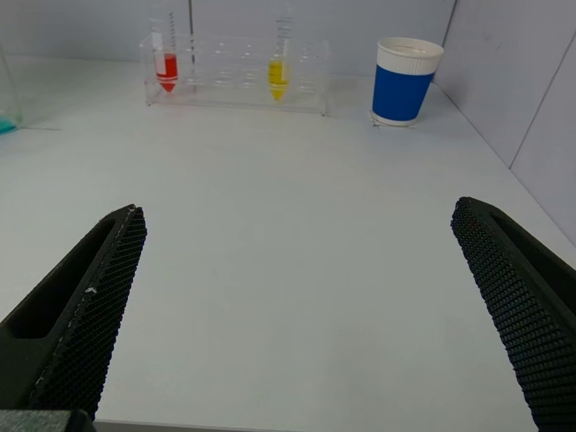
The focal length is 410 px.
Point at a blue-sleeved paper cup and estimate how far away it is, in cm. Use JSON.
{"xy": [407, 58], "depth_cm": 45.7}
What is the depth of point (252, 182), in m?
0.39
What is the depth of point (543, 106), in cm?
39.3
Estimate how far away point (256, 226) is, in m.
0.34
